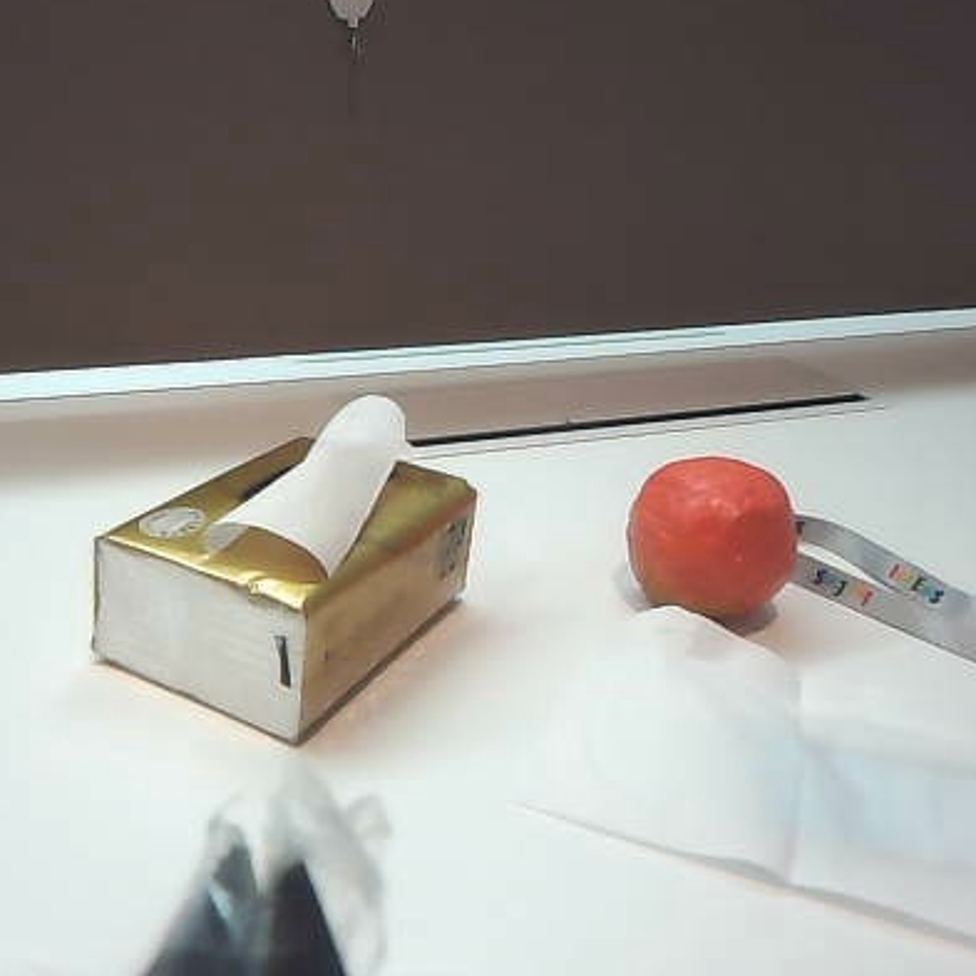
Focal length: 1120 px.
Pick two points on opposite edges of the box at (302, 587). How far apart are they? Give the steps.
Physical size ≈ 13.1 cm
Edge pixels: (114, 529), (422, 624)
Size in the image = √((422 - 114)² + (624 - 529)²) = 322 px
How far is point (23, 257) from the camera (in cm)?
65.9
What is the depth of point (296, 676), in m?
0.388
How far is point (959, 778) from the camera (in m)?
0.406
